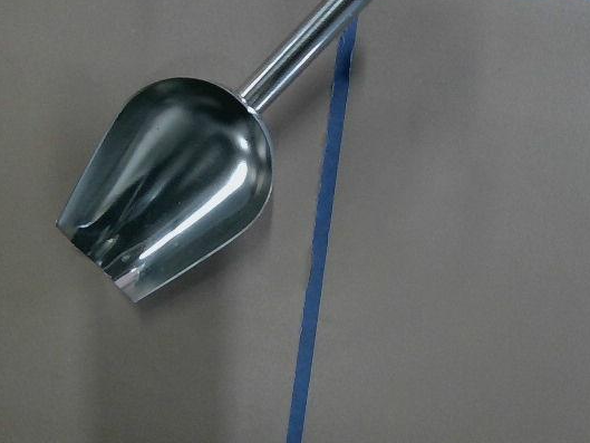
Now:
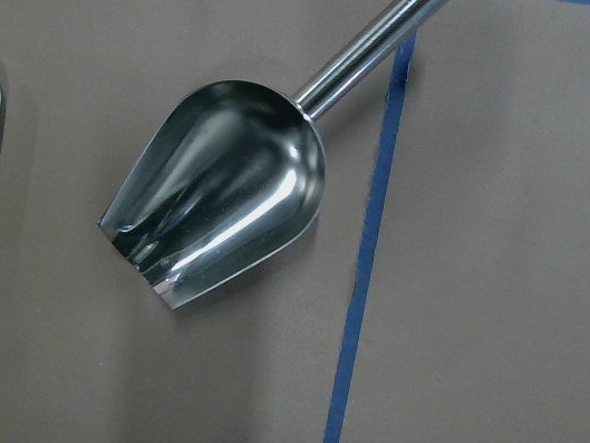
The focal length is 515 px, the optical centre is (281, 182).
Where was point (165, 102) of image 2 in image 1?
[117, 100]
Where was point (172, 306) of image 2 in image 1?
[134, 299]
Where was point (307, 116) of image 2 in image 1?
[252, 109]
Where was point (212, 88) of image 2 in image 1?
[158, 87]
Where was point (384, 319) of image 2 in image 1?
[340, 299]
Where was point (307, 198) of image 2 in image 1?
[258, 187]
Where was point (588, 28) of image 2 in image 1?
[519, 12]
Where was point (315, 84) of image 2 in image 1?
[258, 77]
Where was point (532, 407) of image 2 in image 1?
[484, 374]
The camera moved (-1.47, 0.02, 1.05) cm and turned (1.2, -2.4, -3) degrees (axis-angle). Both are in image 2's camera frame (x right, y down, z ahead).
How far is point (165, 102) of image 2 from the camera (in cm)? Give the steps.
Same point in image 1: (117, 100)
Lens distortion: small
With the camera's turn undone = (117, 100) rotated by (-1.2, 2.4, 3) degrees = (145, 104)
Parallax in x = 145 − 165 = -20 px
Pixels from centre = 145 − 281 = -136 px
Depth = (focal length × move right − pixels from centre × move ahead) / parallax = (515 × (-1.47) − (-136) × 1.05) / (-20) = (-757.05 − (-142.8)) / (-20) = -614.25 / (-20) = 30.7 cm
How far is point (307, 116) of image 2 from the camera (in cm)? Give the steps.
Same point in image 1: (252, 109)
Lens distortion: small
With the camera's turn undone = (252, 109) rotated by (-1.2, 2.4, 3) degrees = (277, 119)
Parallax in x = 277 − 307 = -30 px
Pixels from centre = 277 − 281 = -4 px
Depth = (focal length × move right − pixels from centre × move ahead) / parallax = (515 × (-1.47) − (-4) × 1.05) / (-30) = (-757.05 − (-4.2)) / (-30) = -752.85 / (-30) = 25.1 cm
